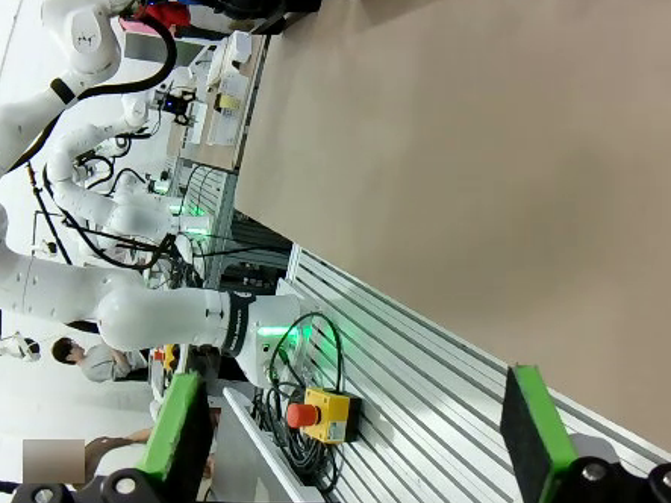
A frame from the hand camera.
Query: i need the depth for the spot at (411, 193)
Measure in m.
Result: The spot at (411, 193) sits about 0.533 meters away.
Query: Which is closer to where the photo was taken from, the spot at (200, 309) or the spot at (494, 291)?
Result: The spot at (494, 291) is nearer.
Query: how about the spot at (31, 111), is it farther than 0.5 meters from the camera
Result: Yes
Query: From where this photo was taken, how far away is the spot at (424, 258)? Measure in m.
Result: It's 0.493 meters away.
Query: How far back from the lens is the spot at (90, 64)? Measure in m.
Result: I'd estimate 0.819 meters.
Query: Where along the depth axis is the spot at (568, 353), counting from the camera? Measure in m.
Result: The camera is 0.323 meters from the spot at (568, 353).
